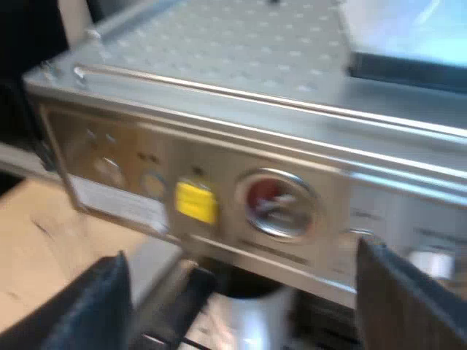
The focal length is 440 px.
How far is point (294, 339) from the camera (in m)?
0.42
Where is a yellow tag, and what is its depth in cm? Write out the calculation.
Pixel: (197, 203)
Endpoints: (176, 196), (216, 209)
Span in pixels = √((216 - 176)² + (209 - 196)²) = 42 px
Real span ≈ 2.3 cm
Distance from the camera = focal length × real span / span in pixels = 440 × 2.3 / 42 = 24.1 cm
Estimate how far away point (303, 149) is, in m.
0.20
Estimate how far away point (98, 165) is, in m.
0.26
